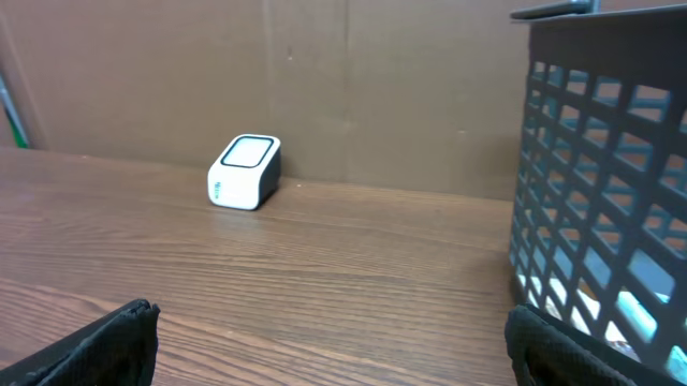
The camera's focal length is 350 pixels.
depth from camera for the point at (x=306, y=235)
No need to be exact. The camera is 49 centimetres from the point at (x=306, y=235).
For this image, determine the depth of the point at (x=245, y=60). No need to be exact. About 63 centimetres.
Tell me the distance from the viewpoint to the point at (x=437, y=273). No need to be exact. About 41 centimetres from the camera.
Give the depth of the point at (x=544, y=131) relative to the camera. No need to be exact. 28 centimetres or so.
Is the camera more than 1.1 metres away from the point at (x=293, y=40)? no
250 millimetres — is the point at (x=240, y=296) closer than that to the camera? no
